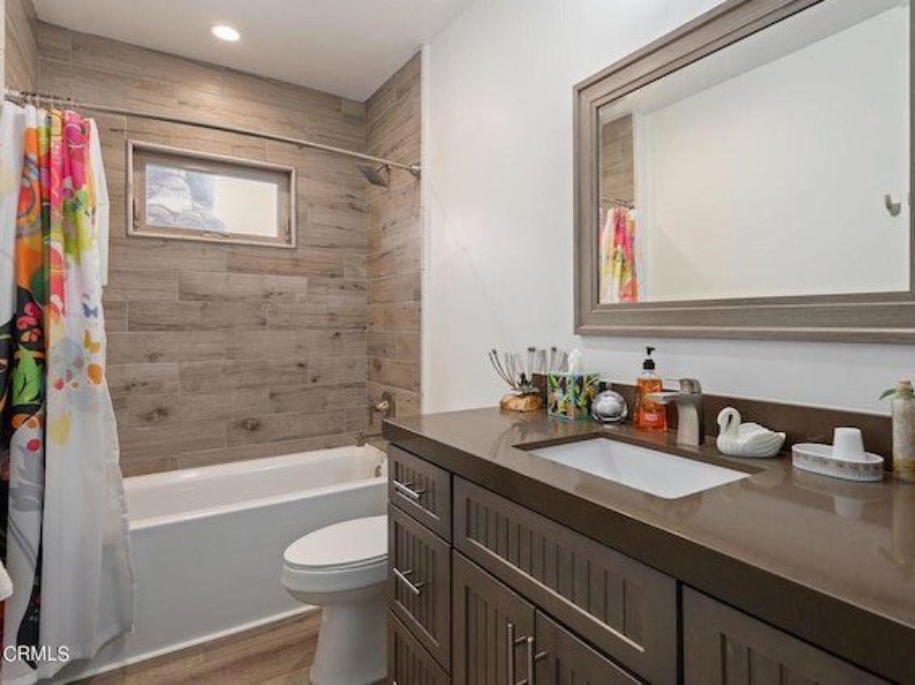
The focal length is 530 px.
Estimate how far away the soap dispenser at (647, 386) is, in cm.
143.6
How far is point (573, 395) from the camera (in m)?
1.616
